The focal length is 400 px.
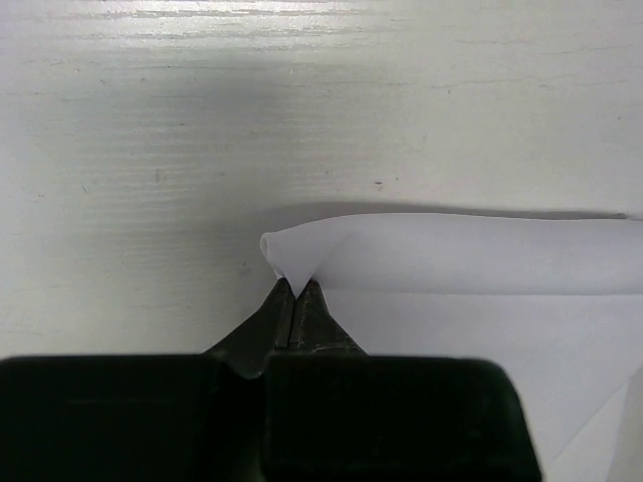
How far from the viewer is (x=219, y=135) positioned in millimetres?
150

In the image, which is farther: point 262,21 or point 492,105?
point 492,105

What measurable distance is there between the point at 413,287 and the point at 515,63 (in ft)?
0.343

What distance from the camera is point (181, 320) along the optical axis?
0.597 ft

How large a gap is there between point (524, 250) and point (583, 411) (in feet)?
0.447

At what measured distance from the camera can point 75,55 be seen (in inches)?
5.10

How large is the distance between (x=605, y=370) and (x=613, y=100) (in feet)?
0.512

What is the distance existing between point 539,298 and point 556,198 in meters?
0.052

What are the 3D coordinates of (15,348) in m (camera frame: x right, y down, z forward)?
(-0.132, 0.046, 0.172)

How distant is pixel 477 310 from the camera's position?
200mm

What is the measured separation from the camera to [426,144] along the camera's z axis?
0.167 metres

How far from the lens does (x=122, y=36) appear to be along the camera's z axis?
0.426 ft

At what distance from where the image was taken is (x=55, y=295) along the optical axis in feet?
0.541

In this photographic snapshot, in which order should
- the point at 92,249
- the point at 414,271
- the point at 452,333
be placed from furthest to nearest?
1. the point at 452,333
2. the point at 414,271
3. the point at 92,249

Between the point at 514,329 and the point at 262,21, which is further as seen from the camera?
the point at 514,329

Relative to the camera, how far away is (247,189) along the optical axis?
0.528ft

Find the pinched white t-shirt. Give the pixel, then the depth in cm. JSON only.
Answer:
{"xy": [452, 261], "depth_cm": 18.4}

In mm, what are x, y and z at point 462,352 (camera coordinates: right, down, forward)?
(80, 58, 210)
